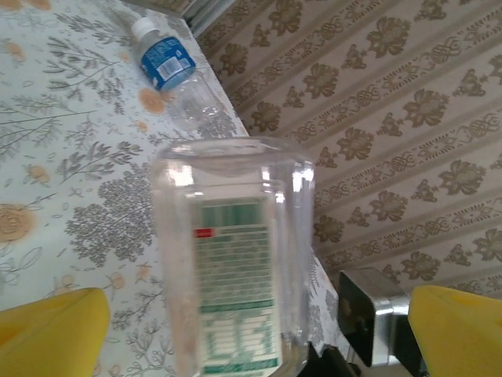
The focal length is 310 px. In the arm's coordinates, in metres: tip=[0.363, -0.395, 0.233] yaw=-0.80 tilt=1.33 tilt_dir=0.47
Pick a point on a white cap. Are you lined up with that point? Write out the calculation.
White cap: at (143, 25)
Spot straight below the gripper: below the image
Offset right in the image ≈ -0.049 m
Offset up in the image ≈ 0.399 m
Image right, in the arm's axes = (cos(yaw), sin(yaw)) = (cos(-0.80), sin(-0.80)) = (0.697, -0.717)
Image up, in the arm's axes = (-sin(yaw), cos(yaw)) = (0.717, 0.697)
Move = offset right * image right + offset up * image up = -0.049 * (0.697, -0.717) + 0.399 * (0.717, 0.697) = (0.252, 0.313) m
Goal = tip + move = (0.363, -0.395) + (0.252, 0.313) = (0.615, -0.082) m
Length of the move = sqrt(0.252^2 + 0.313^2) = 0.402 m
Lined up (within 0.02 m)? 0.402 >= 0.02, so no
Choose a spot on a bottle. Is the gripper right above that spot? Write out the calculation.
Bottle: at (169, 68)
Spot straight below the gripper: below the image
Offset right in the image ≈ 0.003 m
Offset up in the image ≈ 0.350 m
Image right, in the arm's axes = (cos(yaw), sin(yaw)) = (cos(-0.80), sin(-0.80)) = (0.697, -0.717)
Image up, in the arm's axes = (-sin(yaw), cos(yaw)) = (0.717, 0.697)
Move = offset right * image right + offset up * image up = 0.003 * (0.697, -0.717) + 0.350 * (0.717, 0.697) = (0.253, 0.242) m
Goal = tip + move = (0.363, -0.395) + (0.253, 0.242) = (0.616, -0.153) m
Length of the move = sqrt(0.253^2 + 0.242^2) = 0.350 m
Lined up (within 0.02 m)? 0.350 >= 0.02, so no
